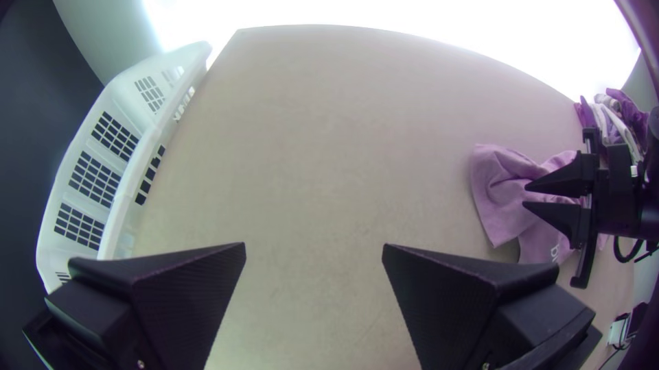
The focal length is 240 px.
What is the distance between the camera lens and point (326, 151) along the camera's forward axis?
271 millimetres

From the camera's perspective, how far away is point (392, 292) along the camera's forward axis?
0.660 feet

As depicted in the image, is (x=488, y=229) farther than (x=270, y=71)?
No

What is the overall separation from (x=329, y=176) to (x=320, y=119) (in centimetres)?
8.3

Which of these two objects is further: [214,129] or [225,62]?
[225,62]

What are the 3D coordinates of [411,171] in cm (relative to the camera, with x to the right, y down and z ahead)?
(11.3, -2.1, 25.4)

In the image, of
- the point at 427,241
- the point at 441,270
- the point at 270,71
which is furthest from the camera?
the point at 270,71

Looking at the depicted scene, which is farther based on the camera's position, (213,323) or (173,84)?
(173,84)

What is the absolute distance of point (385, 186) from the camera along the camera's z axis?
24.9cm

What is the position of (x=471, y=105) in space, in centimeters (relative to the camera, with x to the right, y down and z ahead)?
(25.5, -13.5, 30.0)

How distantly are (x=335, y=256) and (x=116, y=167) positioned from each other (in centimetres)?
65.6

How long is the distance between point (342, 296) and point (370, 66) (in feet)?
1.10

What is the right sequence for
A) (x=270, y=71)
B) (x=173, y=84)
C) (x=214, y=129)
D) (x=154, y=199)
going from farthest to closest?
1. (x=173, y=84)
2. (x=270, y=71)
3. (x=214, y=129)
4. (x=154, y=199)

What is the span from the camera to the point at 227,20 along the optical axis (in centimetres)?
52.8

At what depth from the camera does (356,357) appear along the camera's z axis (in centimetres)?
17.6

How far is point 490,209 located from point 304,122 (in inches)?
10.05

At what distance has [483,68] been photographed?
0.35 meters

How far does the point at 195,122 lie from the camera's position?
1.005 ft

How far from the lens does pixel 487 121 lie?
28.6 centimetres

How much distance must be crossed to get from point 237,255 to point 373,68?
13.89 inches

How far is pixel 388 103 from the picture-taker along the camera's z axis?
0.30m

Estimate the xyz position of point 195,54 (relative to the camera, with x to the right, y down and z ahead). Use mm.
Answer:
(-234, -271, 375)

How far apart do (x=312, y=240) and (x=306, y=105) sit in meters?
0.18
